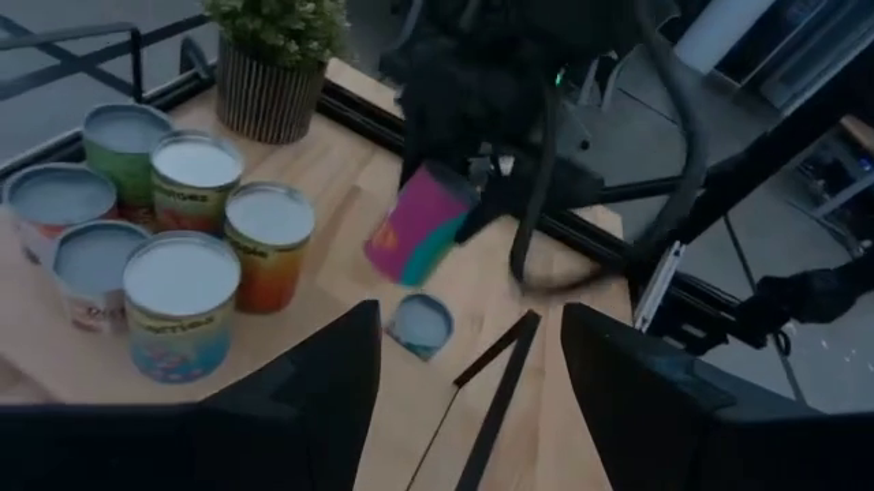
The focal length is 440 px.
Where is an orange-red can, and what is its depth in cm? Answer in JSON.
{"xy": [268, 246], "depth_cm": 32.5}
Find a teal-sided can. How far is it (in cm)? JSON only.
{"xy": [183, 306], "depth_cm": 26.8}
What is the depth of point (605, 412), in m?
0.086
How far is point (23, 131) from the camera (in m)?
1.534
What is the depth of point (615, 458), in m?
0.083
